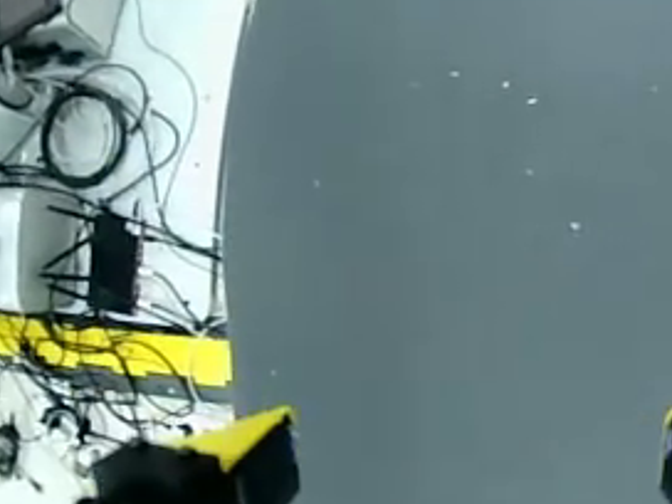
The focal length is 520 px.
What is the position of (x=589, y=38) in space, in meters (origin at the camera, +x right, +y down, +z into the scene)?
(0.192, -0.169, 0.346)

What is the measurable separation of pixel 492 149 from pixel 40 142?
3.487ft

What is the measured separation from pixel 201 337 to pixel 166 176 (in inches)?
13.58

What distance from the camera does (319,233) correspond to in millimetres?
360

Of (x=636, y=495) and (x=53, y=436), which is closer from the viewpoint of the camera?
(x=636, y=495)

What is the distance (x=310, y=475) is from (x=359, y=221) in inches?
7.38

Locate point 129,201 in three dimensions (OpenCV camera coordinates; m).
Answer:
(-0.463, -0.102, 1.084)

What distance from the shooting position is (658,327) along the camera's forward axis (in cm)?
33.5

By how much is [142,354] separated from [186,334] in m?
0.134

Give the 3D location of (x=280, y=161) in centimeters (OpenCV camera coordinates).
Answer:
(-4.1, -6.3, 36.5)

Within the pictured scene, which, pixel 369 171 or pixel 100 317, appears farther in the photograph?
pixel 100 317

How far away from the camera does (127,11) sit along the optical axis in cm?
110.9

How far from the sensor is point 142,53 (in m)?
1.098

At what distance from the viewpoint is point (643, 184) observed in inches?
13.31

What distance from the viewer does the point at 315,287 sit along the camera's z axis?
1.177 ft

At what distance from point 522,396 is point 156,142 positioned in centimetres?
97.3

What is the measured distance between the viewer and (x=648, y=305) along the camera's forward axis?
1.101 feet

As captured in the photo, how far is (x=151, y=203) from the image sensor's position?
1081 mm

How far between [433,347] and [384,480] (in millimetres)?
106

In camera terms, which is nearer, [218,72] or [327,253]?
[327,253]

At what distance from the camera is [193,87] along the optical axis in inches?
42.63
